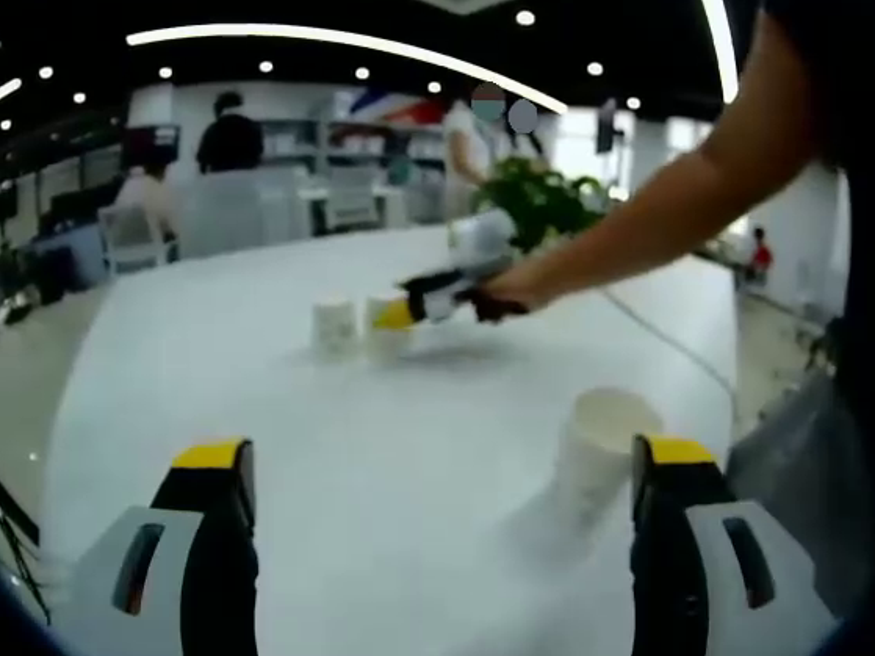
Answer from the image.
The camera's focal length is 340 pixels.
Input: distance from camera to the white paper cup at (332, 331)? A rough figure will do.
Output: 40 centimetres, roughly.
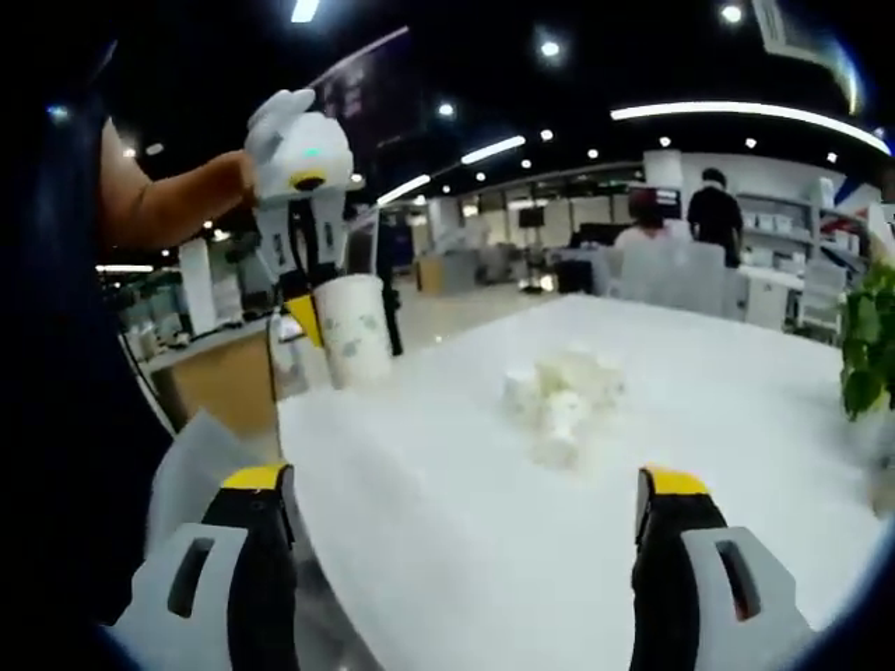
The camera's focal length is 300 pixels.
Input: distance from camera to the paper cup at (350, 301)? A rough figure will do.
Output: 22 centimetres, roughly.
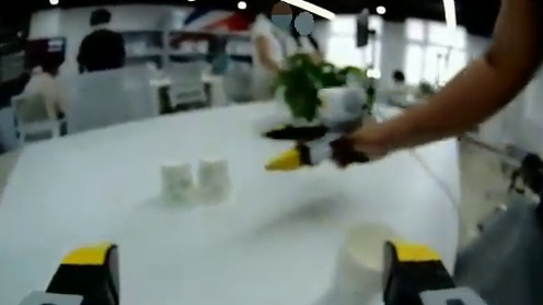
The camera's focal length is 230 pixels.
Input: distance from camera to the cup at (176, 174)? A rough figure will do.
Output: 40 centimetres, roughly.
